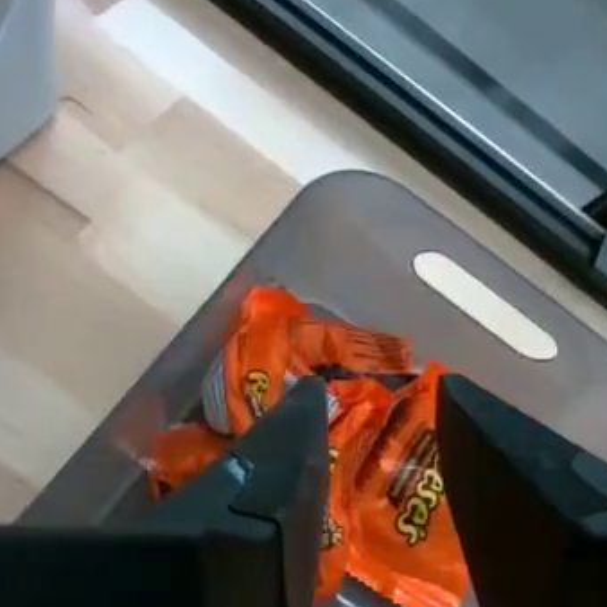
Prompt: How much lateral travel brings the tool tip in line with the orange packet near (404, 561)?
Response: Should be 1.1 centimetres right.

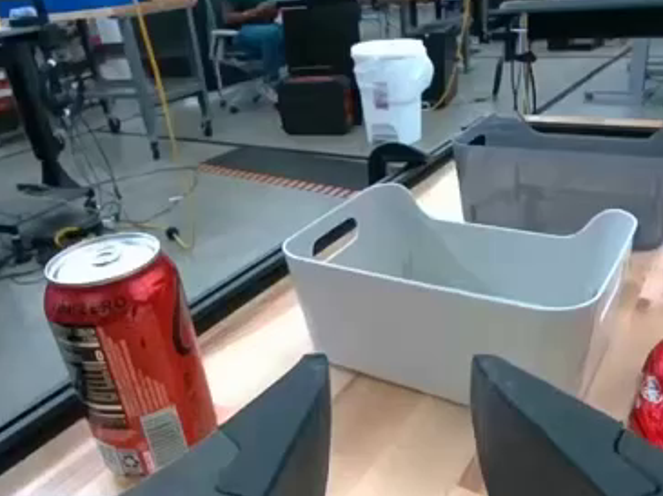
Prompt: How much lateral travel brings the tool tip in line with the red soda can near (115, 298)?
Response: Should be 11.6 centimetres left.

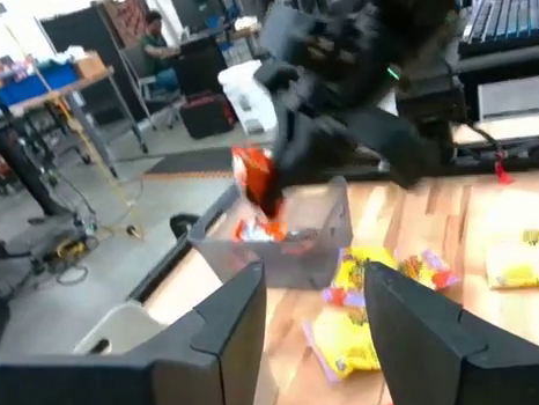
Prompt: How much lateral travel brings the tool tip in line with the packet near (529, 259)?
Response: Should be 24.4 centimetres right.

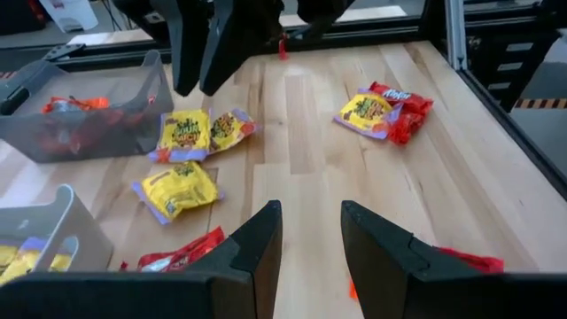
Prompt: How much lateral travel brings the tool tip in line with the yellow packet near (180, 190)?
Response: Should be 12.5 centimetres left.

